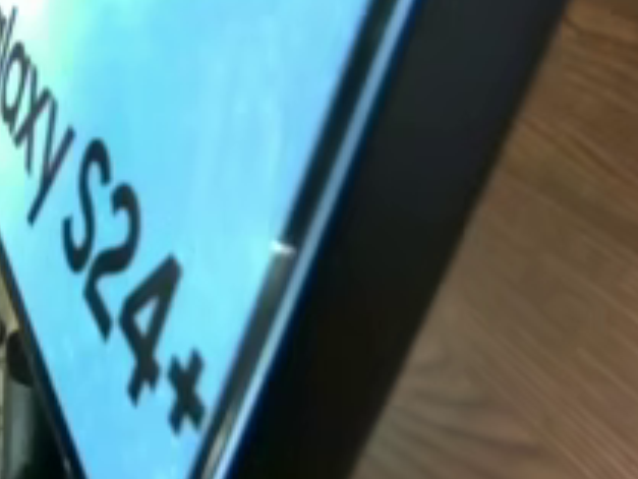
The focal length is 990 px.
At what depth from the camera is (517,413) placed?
43.3 cm

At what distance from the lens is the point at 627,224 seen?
40.9cm

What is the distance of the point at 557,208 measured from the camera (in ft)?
1.434

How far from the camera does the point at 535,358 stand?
0.431 m

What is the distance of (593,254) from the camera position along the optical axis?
0.418m

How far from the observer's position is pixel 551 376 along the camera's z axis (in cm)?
42.3

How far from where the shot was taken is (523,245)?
446 millimetres
